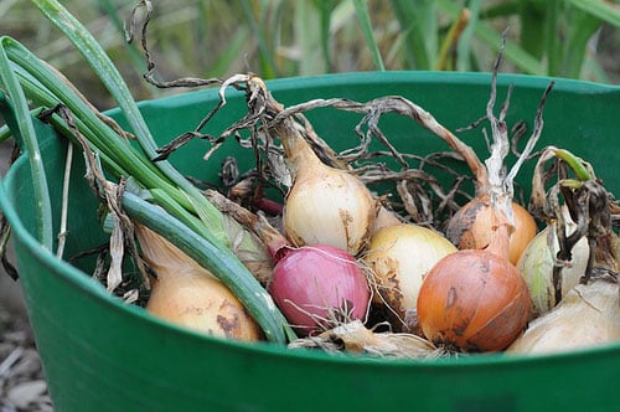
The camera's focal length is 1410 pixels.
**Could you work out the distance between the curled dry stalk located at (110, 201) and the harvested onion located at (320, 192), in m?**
They're about 0.151 meters apart.

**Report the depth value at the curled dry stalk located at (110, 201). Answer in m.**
I'd say 0.883 meters.

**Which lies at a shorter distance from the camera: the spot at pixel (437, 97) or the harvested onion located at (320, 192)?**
Going with the harvested onion located at (320, 192).

